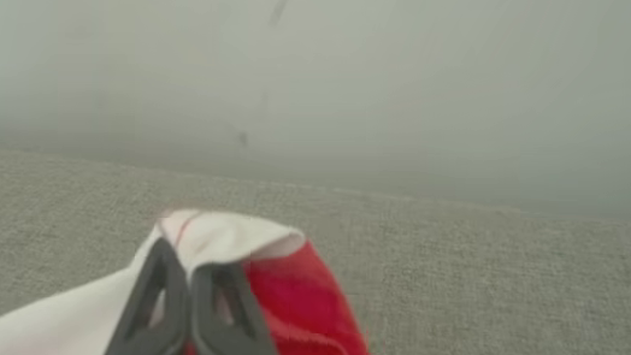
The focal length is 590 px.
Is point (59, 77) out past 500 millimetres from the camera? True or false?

false

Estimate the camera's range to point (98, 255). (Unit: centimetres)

17.8 centimetres

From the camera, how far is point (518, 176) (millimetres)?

349 millimetres

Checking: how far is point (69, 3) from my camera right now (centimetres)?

32.3 centimetres

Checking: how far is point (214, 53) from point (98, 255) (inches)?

7.0 inches

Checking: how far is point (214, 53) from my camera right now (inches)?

13.0 inches

